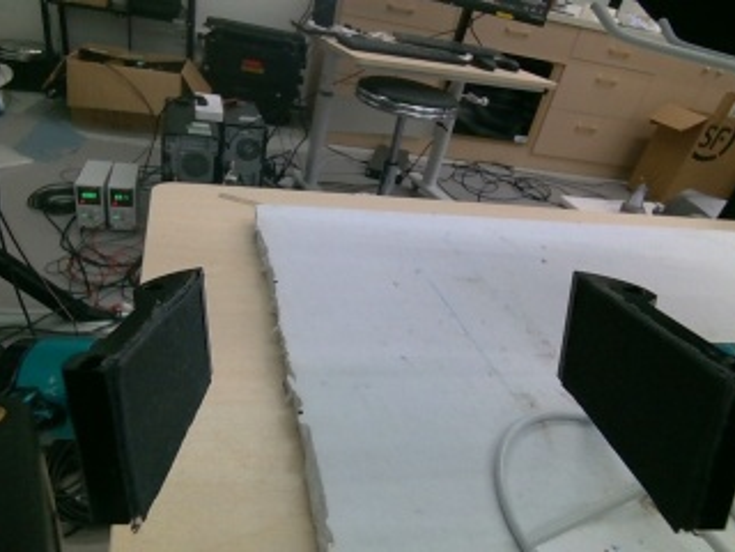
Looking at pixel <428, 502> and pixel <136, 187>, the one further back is pixel <136, 187>.
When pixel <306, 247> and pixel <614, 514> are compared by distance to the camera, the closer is pixel <614, 514>.
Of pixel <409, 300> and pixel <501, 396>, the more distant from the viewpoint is pixel <409, 300>.
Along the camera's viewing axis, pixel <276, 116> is 2739 mm out.
